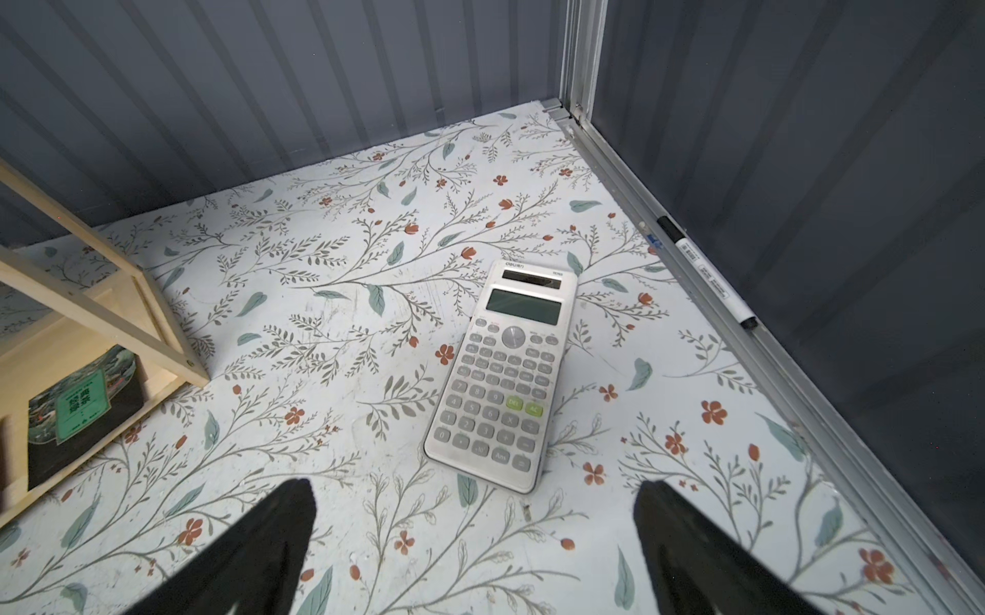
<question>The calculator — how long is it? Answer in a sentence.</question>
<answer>I'd guess 7.0 inches.</answer>
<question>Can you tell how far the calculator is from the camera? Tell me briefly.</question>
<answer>About 9.5 inches from the camera.</answer>
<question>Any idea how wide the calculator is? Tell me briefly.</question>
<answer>The calculator: about 3.1 inches.</answer>
